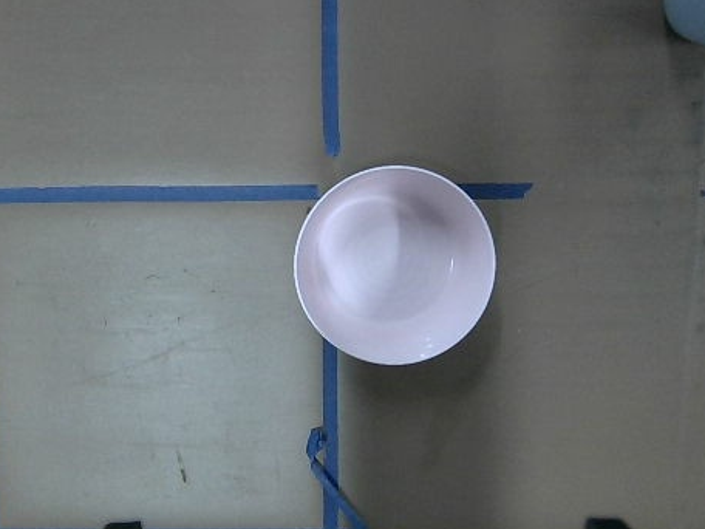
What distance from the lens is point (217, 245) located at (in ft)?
1.529

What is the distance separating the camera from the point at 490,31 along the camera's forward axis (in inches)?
17.77

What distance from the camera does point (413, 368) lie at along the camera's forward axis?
48.4cm

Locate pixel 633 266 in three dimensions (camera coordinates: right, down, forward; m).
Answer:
(0.183, 0.002, 0.479)

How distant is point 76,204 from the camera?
458mm

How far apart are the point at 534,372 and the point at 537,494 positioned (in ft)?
0.289

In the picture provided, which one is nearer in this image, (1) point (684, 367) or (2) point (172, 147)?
(2) point (172, 147)

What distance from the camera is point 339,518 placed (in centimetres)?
50.0

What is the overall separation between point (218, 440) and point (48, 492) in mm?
127

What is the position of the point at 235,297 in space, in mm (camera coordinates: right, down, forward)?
(-78, 22, 472)

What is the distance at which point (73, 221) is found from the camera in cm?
46.0

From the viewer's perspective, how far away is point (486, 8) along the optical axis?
449 mm

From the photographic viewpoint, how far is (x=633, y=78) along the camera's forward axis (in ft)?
1.507

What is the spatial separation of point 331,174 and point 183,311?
134mm

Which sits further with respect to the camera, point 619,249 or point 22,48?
point 619,249

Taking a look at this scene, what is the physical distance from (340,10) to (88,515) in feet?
1.254

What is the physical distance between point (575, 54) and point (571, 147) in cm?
5.7

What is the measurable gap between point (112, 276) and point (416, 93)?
0.231m

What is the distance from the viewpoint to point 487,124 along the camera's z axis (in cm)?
46.0

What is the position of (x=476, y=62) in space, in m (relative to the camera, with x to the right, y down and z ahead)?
(0.078, -0.127, 0.454)

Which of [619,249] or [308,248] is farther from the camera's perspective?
[619,249]
